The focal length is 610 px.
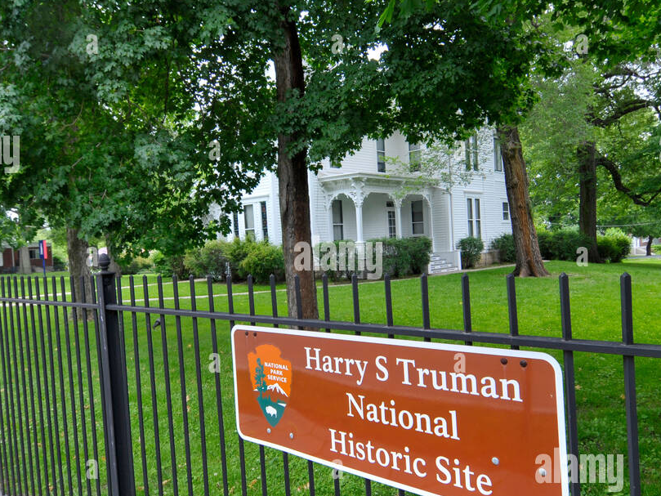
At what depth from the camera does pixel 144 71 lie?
9985 mm

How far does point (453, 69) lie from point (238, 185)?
14.0 feet

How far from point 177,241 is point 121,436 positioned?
6.53m

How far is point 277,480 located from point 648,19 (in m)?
8.62

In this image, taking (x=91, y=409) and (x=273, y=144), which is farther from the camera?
(x=273, y=144)

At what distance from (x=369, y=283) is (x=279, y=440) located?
58.3 ft

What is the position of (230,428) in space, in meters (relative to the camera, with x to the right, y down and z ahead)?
(-1.03, 1.87, 6.15)

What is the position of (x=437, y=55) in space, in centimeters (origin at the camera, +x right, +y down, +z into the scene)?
(151, -270, 877)

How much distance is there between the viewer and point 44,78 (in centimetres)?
924

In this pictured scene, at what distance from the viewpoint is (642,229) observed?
28472mm

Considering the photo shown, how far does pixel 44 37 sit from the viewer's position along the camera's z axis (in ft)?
29.5

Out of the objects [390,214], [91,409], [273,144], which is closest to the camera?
[91,409]

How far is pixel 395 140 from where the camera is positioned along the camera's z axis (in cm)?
2764

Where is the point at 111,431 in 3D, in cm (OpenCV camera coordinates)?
(-120, 100, 326)

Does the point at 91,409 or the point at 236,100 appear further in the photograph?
the point at 236,100

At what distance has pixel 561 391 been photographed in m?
1.59

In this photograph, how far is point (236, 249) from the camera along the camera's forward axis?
2475 cm

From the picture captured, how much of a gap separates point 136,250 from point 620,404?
7277 mm

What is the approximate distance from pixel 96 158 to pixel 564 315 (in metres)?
8.56

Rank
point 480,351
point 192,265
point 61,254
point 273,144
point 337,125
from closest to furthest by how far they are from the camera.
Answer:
point 480,351
point 337,125
point 273,144
point 192,265
point 61,254

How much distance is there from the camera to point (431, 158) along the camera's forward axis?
83.1 feet

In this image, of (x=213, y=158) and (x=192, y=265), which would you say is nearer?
(x=213, y=158)

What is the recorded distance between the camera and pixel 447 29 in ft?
29.5
